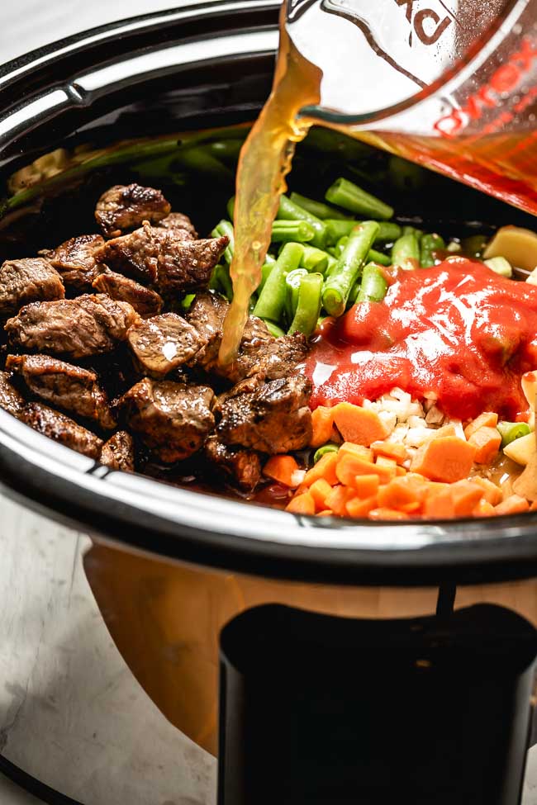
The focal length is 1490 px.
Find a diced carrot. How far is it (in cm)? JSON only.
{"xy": [444, 459], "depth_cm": 51.7}
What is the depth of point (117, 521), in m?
0.402
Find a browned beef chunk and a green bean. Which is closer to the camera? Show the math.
Browned beef chunk: at (73, 326), depth ≈ 52.7 cm
Green bean: at (348, 268), depth ≈ 60.7 cm
Depths: 52.7 < 60.7
Closer to the camera: browned beef chunk
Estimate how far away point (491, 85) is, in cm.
46.8
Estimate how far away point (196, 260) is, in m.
0.569
